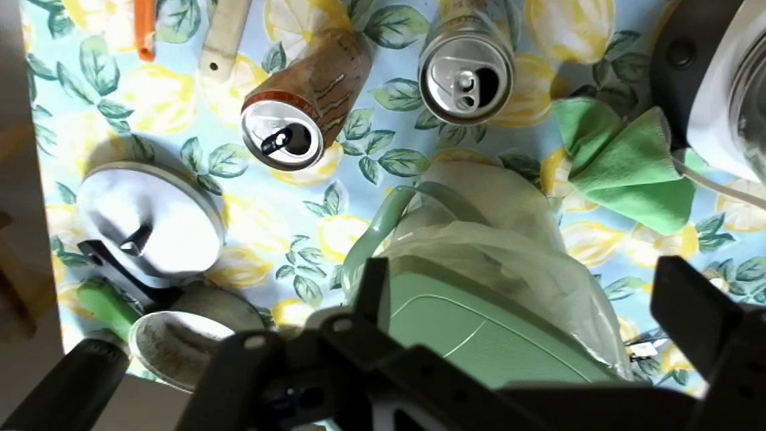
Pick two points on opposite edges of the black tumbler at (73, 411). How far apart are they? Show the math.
Actual size ≈ 8.7 cm
Edges: (40, 381), (92, 428)
Size in pixels = √((92 - 40)² + (428 - 381)²) = 70 px
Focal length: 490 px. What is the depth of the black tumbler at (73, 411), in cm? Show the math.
Distance = focal length × actual size / size in pixels = 490 × 8.7 / 70 = 60.9 cm
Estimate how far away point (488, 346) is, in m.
0.300
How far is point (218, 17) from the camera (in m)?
0.418
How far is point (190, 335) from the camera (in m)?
0.680
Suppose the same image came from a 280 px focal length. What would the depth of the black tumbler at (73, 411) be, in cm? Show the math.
Distance = focal length × actual size / size in pixels = 280 × 8.7 / 70 = 34.8 cm
